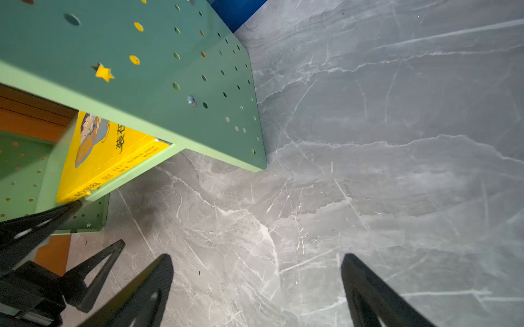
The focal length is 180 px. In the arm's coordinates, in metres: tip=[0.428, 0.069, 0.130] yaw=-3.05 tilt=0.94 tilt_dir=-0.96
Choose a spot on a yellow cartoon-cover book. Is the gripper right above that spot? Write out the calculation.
Yellow cartoon-cover book: at (107, 153)
Spot straight below the gripper: (318, 242)
Gap right in the picture ≈ -0.149 m
Gap up in the picture ≈ 0.078 m
Picture right, in the arm's axes = (cos(yaw), sin(yaw)) = (cos(-3.05), sin(-3.05)) = (-0.996, -0.091)
Picture up, in the arm's axes = (-sin(yaw), cos(yaw)) = (0.091, -0.996)
Move = gap right × picture right + gap up × picture up = -0.149 × (-0.996, -0.091) + 0.078 × (0.091, -0.996) = (0.156, -0.064) m
New position = tip + move = (0.428, 0.069) + (0.156, -0.064) = (0.584, 0.005) m
Length of the move = √(0.156² + (-0.064)²) = 0.169 m
Lined up (within 0.02 m)? 0.169 ≥ 0.02, so no
